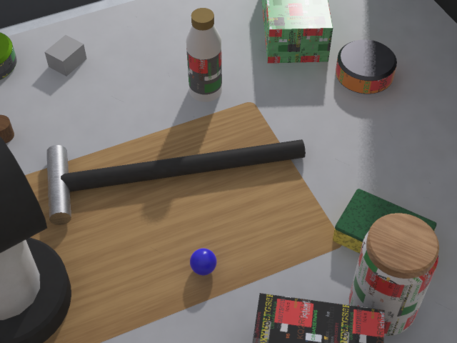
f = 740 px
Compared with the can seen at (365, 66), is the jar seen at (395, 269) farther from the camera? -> No.
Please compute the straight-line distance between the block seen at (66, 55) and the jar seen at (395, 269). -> Around 59.4 cm.
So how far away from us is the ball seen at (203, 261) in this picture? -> Around 85.5 cm.
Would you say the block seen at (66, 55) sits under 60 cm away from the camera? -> No.
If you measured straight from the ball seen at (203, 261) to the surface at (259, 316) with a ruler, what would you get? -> Around 12.1 cm.
